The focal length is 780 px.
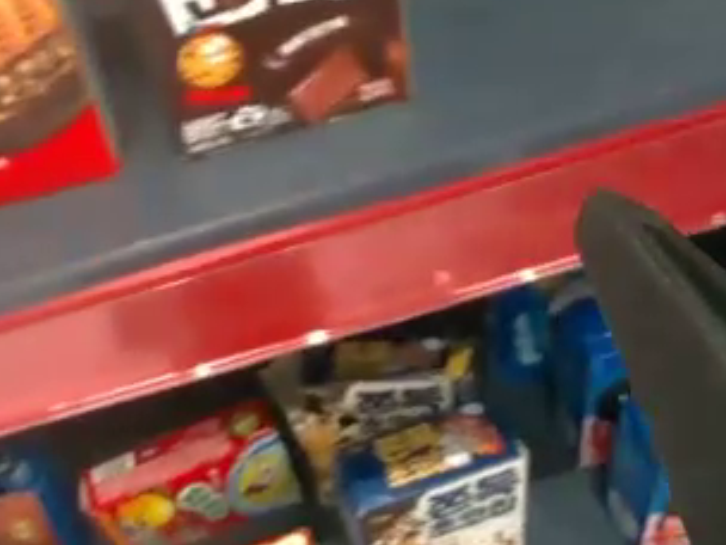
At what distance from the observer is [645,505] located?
1.791ft

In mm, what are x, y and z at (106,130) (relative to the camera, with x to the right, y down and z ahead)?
(-93, -52, 275)

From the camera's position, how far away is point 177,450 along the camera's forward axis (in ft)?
1.82

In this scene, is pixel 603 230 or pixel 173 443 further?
pixel 173 443

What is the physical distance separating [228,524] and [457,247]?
0.39 m

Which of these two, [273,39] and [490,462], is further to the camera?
[490,462]

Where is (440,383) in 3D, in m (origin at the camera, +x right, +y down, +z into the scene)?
(0.047, 0.071, 0.526)

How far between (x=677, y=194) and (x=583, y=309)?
0.30m

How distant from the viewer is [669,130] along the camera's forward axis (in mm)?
289

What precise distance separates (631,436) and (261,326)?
0.35 meters

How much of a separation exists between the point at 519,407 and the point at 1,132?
47.8cm

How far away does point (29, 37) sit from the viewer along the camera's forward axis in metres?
0.24

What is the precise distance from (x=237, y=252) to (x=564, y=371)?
0.40 metres

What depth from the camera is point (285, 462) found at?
573 millimetres

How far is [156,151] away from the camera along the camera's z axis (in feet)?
0.96

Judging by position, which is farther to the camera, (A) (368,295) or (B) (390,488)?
(B) (390,488)

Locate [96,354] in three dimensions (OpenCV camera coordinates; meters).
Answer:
(-0.089, 0.028, 0.254)

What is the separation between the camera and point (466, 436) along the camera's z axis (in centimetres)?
49.5

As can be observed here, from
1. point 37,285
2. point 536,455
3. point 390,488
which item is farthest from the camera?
point 536,455

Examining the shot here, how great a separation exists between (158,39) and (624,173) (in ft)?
0.54

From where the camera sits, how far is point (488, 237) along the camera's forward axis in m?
0.28

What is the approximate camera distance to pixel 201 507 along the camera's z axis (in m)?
0.57

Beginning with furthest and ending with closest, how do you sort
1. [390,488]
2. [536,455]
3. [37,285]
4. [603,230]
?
[536,455]
[390,488]
[37,285]
[603,230]
